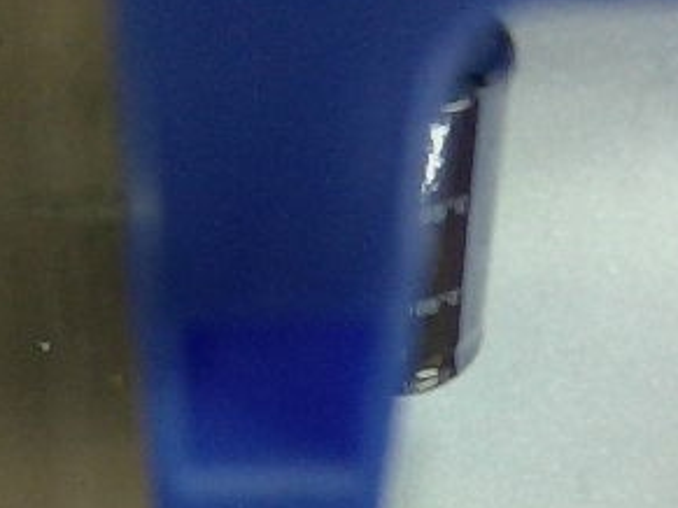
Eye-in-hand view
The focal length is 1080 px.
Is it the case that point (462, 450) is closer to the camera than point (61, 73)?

No.

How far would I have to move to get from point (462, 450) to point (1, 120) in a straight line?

0.150 metres.

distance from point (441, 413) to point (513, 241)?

0.055 metres.

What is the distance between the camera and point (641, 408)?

0.300 metres.

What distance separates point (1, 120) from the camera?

0.242 metres.

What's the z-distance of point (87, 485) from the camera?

0.296 metres.

